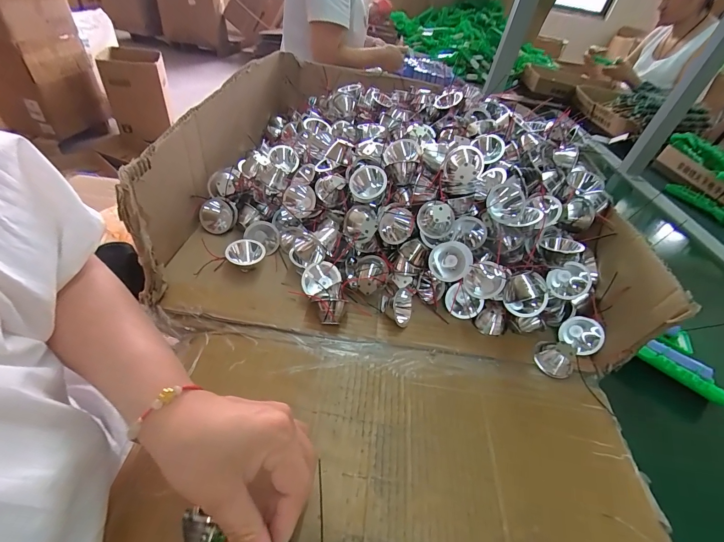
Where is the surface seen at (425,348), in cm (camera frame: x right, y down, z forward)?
(6.9, 8.5, 36.1)

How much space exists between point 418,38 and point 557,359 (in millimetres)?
1116

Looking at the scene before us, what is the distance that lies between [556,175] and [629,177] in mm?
517

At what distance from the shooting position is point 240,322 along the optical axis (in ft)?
1.143

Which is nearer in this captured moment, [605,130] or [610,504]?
[610,504]

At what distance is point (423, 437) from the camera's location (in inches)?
11.70

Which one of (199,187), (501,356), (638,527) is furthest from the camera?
(199,187)

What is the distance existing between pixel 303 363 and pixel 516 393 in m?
0.220

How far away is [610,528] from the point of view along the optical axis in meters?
0.254

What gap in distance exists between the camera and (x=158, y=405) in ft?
0.663

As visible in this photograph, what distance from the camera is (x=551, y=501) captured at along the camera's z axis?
0.876 ft

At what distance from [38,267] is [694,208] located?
37.91 inches

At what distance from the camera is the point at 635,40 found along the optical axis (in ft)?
4.713

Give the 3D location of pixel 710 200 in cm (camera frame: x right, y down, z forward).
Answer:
(66.3, -13.4, 62.8)

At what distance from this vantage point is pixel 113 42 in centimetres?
121.3

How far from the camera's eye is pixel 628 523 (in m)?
0.257

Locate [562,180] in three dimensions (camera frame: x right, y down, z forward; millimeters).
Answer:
(230, -105, 379)

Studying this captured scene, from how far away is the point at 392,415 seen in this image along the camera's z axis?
0.309 metres

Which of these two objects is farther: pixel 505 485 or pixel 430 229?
pixel 430 229

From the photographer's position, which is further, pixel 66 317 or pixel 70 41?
pixel 70 41

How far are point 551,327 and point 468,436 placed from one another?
171mm

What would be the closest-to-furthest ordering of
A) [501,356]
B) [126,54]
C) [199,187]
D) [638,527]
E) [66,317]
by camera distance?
[66,317] → [638,527] → [501,356] → [199,187] → [126,54]

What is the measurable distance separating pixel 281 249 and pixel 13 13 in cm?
128.4
